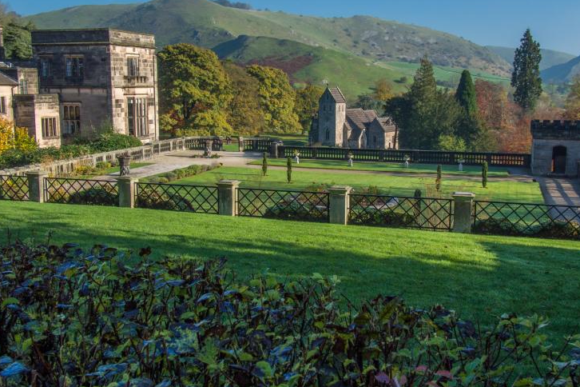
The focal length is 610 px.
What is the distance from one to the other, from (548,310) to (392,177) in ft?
99.0

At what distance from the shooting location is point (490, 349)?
18.6ft

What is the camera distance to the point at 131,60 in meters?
45.5

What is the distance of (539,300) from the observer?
9.83m

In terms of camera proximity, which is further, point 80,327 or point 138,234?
point 138,234

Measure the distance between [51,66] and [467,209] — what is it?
3568 cm

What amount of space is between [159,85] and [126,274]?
178 ft

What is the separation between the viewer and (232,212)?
19895 millimetres

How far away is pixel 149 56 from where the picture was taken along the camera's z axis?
47.7 m

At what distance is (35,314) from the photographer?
223 inches

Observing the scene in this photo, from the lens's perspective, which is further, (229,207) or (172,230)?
(229,207)

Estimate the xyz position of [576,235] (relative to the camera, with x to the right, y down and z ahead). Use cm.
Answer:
(845, 124, 1765)

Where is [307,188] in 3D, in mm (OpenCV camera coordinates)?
(869, -263, 30487)

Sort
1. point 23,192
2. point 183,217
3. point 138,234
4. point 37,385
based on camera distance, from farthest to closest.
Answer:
point 23,192, point 183,217, point 138,234, point 37,385

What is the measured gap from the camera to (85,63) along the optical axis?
4363 cm

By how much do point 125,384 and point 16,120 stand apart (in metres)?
40.1

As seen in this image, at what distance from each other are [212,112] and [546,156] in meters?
30.8

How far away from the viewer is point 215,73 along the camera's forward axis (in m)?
58.6

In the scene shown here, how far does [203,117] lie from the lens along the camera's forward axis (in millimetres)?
57401

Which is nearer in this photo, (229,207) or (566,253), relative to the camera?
(566,253)

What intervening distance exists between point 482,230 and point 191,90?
42.3 meters

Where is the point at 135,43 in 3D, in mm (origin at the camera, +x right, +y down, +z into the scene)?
(-11535, -11194, 45530)

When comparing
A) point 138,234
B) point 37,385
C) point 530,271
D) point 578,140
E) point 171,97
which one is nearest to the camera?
point 37,385
